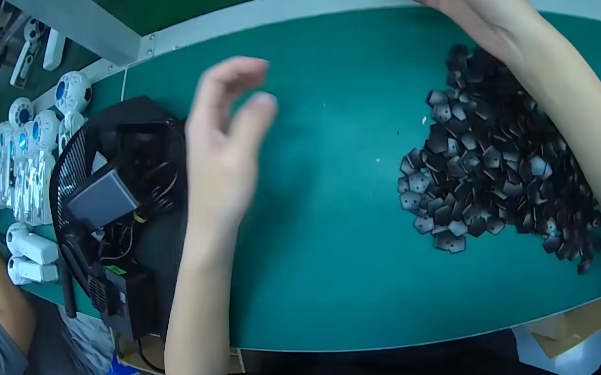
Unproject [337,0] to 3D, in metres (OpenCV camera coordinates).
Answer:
(0.031, -0.204, 0.290)

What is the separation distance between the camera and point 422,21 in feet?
0.871

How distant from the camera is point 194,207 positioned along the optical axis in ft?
0.687

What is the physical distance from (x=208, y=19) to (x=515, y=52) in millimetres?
339

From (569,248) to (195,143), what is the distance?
13.73 inches

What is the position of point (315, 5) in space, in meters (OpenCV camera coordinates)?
(0.007, -0.200, 0.296)

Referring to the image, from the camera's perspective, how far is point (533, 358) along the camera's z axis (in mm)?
551

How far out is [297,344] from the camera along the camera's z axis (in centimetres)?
28.5

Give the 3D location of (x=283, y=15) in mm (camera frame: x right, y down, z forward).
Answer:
(-27, -190, 305)

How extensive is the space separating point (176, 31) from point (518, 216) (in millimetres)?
447

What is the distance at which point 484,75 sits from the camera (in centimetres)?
23.7

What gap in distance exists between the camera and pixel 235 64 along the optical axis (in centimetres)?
19.6

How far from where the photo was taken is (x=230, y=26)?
319mm

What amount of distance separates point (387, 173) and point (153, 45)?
33.9 cm

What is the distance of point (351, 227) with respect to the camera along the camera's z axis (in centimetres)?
27.6

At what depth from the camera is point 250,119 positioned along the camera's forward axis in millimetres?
192

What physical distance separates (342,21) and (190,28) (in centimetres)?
19.5
